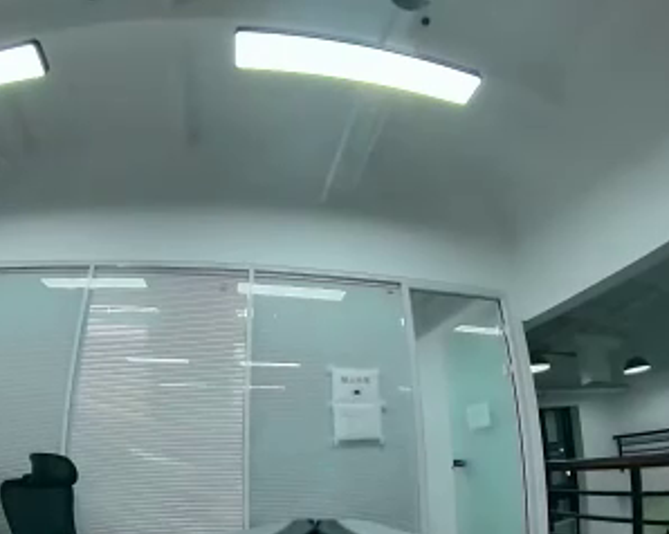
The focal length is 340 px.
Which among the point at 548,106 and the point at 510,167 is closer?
the point at 548,106

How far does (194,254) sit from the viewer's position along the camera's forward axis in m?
2.192

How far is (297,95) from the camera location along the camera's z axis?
2.480 meters

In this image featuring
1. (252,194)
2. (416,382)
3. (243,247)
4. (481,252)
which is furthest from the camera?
(481,252)

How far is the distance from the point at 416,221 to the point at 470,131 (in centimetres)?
87.1

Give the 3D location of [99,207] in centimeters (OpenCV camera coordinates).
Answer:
(-167.5, -51.0, 220.7)

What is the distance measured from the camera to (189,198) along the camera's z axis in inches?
94.66

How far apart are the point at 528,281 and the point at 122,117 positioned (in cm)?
344.5

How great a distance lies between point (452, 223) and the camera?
2910mm

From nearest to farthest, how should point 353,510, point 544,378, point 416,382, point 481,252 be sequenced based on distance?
point 353,510 → point 416,382 → point 481,252 → point 544,378

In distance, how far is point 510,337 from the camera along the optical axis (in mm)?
2514

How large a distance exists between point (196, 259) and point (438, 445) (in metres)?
2.632

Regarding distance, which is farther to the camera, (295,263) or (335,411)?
(295,263)

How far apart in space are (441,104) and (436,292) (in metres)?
1.438

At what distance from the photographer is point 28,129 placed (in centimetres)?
220.0

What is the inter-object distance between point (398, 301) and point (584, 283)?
1307mm

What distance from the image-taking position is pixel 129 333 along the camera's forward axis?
1824mm

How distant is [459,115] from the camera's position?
2.624 m

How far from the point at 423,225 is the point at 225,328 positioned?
176.0cm

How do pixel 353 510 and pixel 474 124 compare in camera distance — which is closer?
pixel 353 510

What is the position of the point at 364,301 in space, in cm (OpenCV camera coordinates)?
(21.0, 23.4, 233.0)

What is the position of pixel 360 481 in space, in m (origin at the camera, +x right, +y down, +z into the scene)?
(0.170, 1.242, 1.719)

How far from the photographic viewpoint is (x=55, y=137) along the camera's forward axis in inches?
92.31
